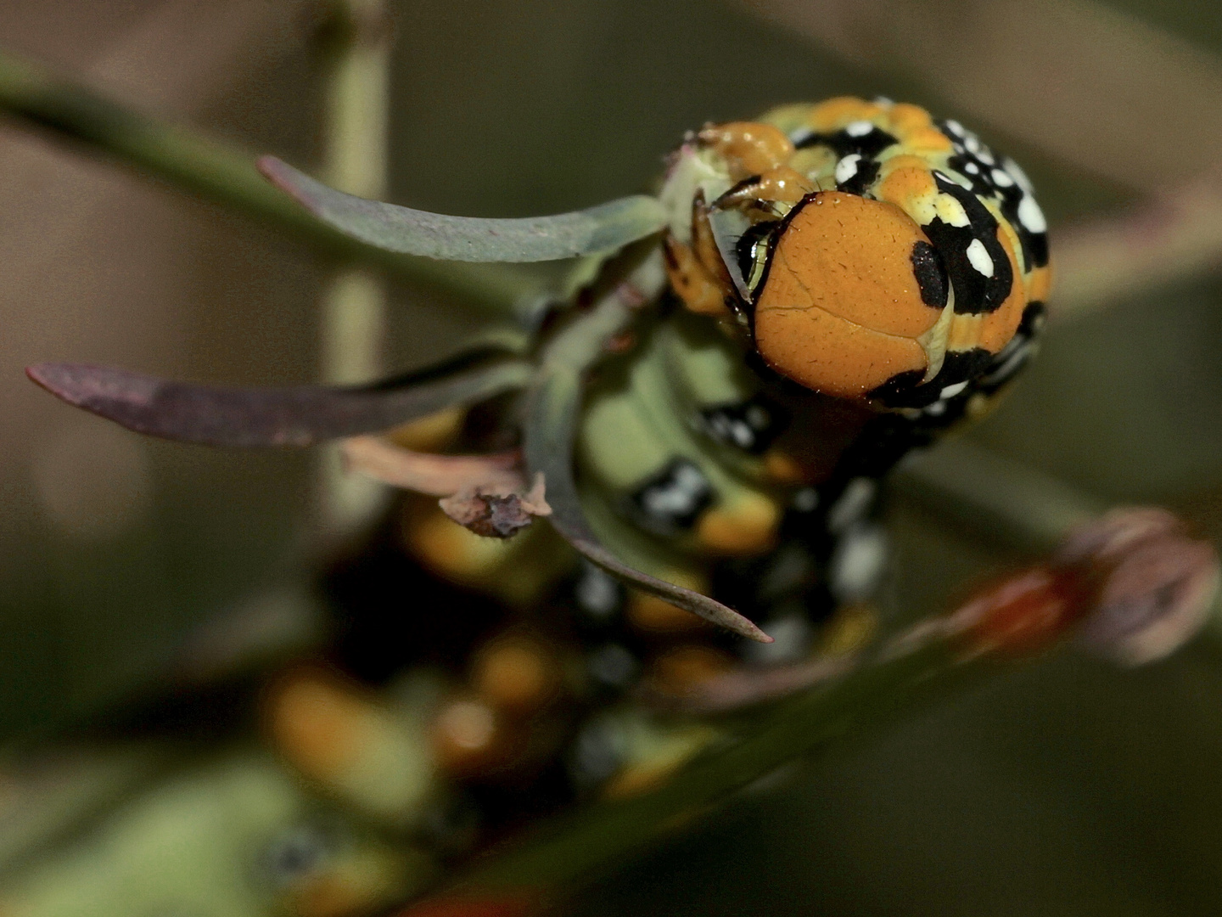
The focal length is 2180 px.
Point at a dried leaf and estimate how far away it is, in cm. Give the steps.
Position in the image: (271, 402)
Edge pixels: (33, 380), (528, 380)
Apparent span = 528 - 33 = 495 px
Actual span: about 1.4 cm
Distance = focal length * actual span / apparent span = 2180 * 1.4 / 495 = 6.2 cm
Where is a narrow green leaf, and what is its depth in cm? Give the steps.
Position in the image: (472, 230)
Edge pixels: (260, 168), (652, 233)
Apparent span = sqrt((652 - 260)^2 + (233 - 168)^2) = 397 px
Actual span: about 1.0 cm
Distance = focal length * actual span / apparent span = 2180 * 1.0 / 397 = 5.5 cm
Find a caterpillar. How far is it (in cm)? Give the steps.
Position in the image: (660, 435)
Edge pixels: (286, 707), (1027, 178)
Apparent span = sqrt((1027 - 286)^2 + (707 - 178)^2) = 910 px
Actual span: about 2.6 cm
Distance = focal length * actual span / apparent span = 2180 * 2.6 / 910 = 6.2 cm
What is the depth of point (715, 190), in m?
0.059
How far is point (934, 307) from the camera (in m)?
0.055
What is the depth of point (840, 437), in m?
0.062
